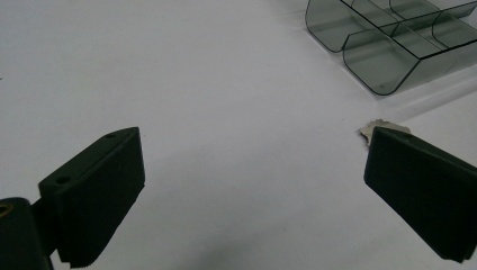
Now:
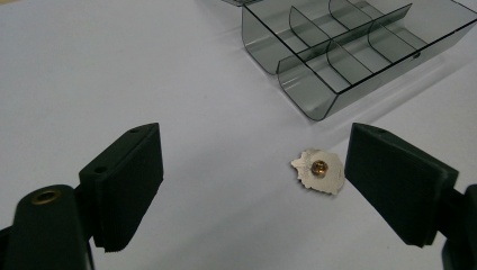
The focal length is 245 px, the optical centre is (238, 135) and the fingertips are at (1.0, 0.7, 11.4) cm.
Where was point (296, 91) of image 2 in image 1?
[362, 68]
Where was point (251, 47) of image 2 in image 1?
[314, 28]
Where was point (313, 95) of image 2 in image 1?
[380, 72]
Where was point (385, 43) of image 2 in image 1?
[448, 37]
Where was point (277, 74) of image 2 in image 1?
[342, 51]
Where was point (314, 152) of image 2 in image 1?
[383, 124]
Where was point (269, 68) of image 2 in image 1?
[333, 46]
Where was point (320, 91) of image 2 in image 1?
[390, 67]
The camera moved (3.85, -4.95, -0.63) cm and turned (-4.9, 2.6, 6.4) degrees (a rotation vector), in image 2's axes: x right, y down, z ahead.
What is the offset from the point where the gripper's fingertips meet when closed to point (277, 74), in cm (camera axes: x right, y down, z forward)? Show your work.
Match in image 1: (342, 51)
Lens distortion: small
Corrected for the turn = (342, 51) rotated by (4.9, -2.6, -6.4) degrees = (321, 18)
Parallax in y = 18 - 74 = -56 px
Pixels from centre = 18 - 135 = -117 px
Depth = (focal length × move down - pixels from centre × move ahead) / parallax = (245 × (-4.95) - (-117) × (-0.63)) / (-56) = (-1212.75 - 73.71) / (-56) = -1286.46 / (-56) = 23.0 cm
Right of the camera = (x - centre x) × depth / focal length = (277 - 238) × 23.0 / 245 = 3.7 cm
Down from the camera = (y - centre y) × depth / focal length = (74 - 135) × 23.0 / 245 = -5.7 cm
Offset = (right, down, depth) - fingertips = (3.7, -5.7, 23.0) - (1.0, 0.7, 11.4) = (2.7, -6.4, 11.6) cm
Between the fingers? no
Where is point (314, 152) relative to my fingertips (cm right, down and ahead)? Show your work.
Match in image 1: (383, 124)
Lens distortion: small
Corrected for the turn = (383, 124) rotated by (4.9, -2.6, -6.4) degrees = (367, 88)
Parallax in y = 88 - 152 = -64 px
Pixels from centre = 88 - 135 = -47 px
Depth = (focal length × move down - pixels from centre × move ahead) / parallax = (245 × (-4.95) - (-47) × (-0.63)) / (-64) = (-1212.75 - 29.61) / (-64) = -1242.36 / (-64) = 19.4 cm
Right of the camera = (x - centre x) × depth / focal length = (314 - 238) × 19.4 / 245 = 6.0 cm
Down from the camera = (y - centre y) × depth / focal length = (152 - 135) × 19.4 / 245 = 1.3 cm
Offset = (right, down, depth) - fingertips = (6.0, 1.3, 19.4) - (1.0, 0.7, 11.4) = (5.0, 0.6, 8.0) cm
Between the fingers? no
